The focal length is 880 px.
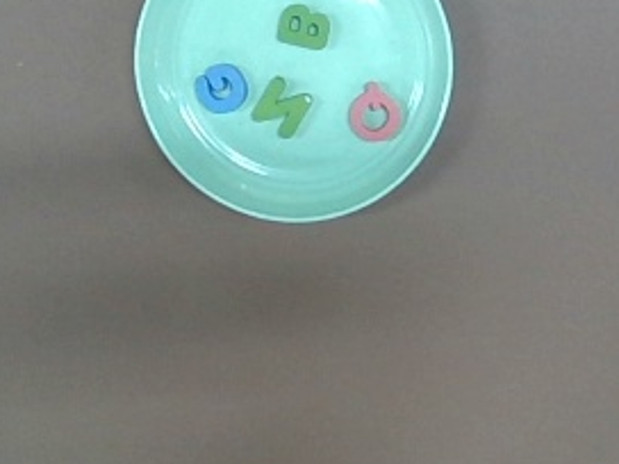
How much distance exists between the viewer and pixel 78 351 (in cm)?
63.9

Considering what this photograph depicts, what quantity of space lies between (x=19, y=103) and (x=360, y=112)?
0.745ft

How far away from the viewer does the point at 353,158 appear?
1.885ft

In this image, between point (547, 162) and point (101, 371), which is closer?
point (547, 162)

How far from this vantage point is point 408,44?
1.812 feet

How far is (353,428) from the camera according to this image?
63.0cm

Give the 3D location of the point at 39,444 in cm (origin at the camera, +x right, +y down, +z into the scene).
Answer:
(-19.1, 15.1, 66.1)

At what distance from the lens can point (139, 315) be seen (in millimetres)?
627

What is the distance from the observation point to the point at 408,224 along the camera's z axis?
588 millimetres

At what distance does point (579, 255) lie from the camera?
1.900ft

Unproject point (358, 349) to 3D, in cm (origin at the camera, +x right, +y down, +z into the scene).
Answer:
(3.5, 8.0, 61.4)

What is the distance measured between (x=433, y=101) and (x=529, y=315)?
0.163 metres

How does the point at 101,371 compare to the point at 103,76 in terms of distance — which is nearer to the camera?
the point at 103,76

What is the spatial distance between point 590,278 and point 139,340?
312 mm

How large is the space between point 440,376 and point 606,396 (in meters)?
0.116

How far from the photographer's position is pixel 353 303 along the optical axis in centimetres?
60.6

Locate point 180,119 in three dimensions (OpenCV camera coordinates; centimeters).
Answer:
(-8.1, -7.3, 57.2)

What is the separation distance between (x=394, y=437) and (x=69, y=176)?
287 mm

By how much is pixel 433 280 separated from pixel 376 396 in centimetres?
9.3

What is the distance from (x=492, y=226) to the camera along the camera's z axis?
0.581 metres
